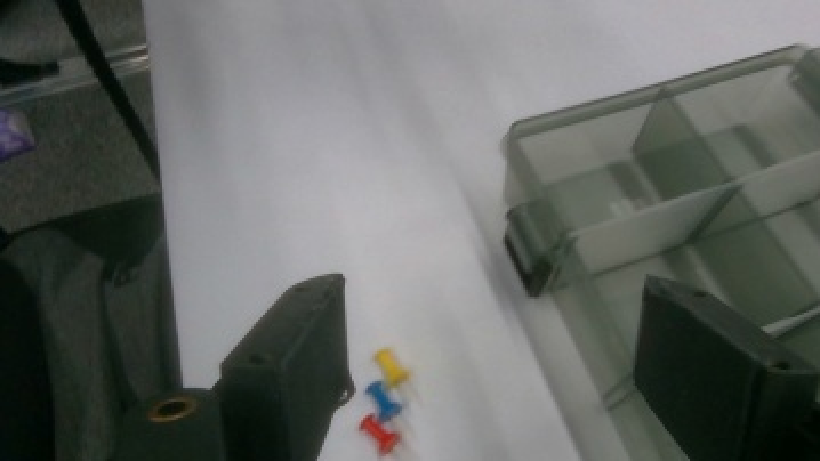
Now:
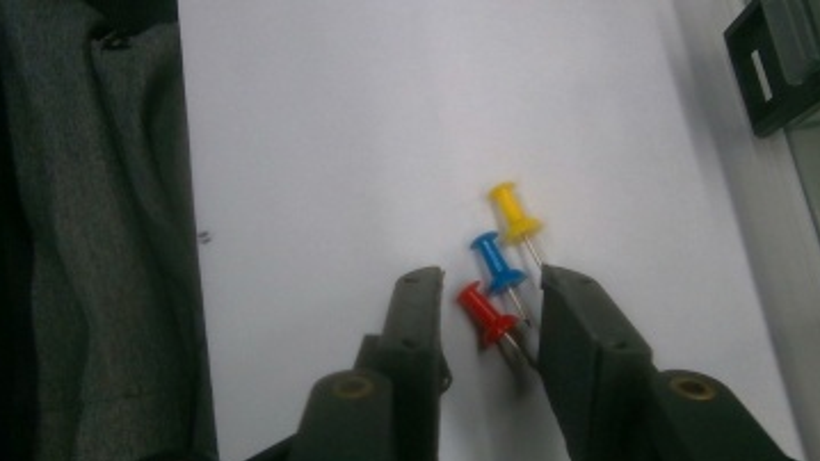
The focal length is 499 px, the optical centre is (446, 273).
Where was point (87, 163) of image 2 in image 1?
[98, 370]
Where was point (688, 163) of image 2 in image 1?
[498, 319]
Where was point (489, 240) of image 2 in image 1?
[377, 386]
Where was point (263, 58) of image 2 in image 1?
[230, 290]
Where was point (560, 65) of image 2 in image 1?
[414, 271]
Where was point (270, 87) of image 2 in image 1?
[235, 308]
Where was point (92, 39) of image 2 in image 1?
[104, 281]
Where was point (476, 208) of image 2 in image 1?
[367, 367]
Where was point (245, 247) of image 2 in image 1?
hidden
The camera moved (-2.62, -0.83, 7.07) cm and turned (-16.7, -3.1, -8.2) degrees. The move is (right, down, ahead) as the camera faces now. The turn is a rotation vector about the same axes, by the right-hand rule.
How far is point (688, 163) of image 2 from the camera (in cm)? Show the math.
In image 1: (498, 319)
Lens distortion: small
With the camera's turn undone = (498, 319) rotated by (16.7, 3.1, 8.2) degrees = (530, 182)
Parallax in x = 530 − 688 = -158 px
Pixels from centre = 530 − 446 = 84 px
Depth = (focal length × move right − pixels from centre × move ahead) / parallax = (499 × (-2.62) − 84 × 7.07) / (-158) = (-1307.38 − 593.88) / (-158) = -1901.26 / (-158) = 12.0 cm
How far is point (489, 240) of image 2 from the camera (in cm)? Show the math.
In image 1: (377, 386)
Lens distortion: small
With the camera's turn undone = (377, 386) rotated by (16.7, 3.1, 8.2) degrees = (401, 230)
Parallax in x = 401 − 489 = -88 px
Pixels from centre = 401 − 446 = -45 px
Depth = (focal length × move right − pixels from centre × move ahead) / parallax = (499 × (-2.62) − (-45) × 7.07) / (-88) = (-1307.38 − (-318.15)) / (-88) = -989.23 / (-88) = 11.2 cm
